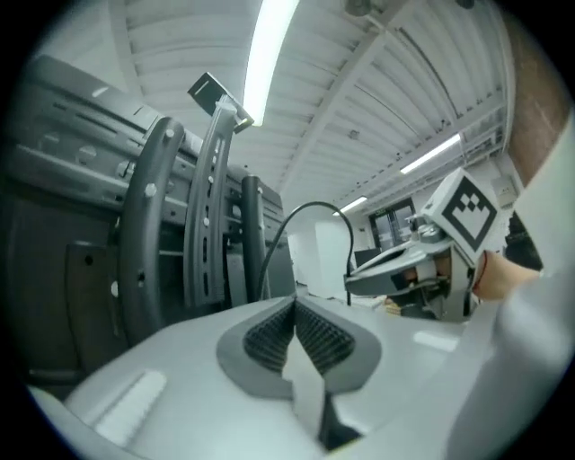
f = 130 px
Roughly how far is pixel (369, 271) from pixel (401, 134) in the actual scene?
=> 8.3 feet
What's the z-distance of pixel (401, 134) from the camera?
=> 4.8 feet
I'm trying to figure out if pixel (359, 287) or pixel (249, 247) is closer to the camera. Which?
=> pixel (359, 287)
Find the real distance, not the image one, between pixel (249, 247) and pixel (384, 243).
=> 15.6 feet
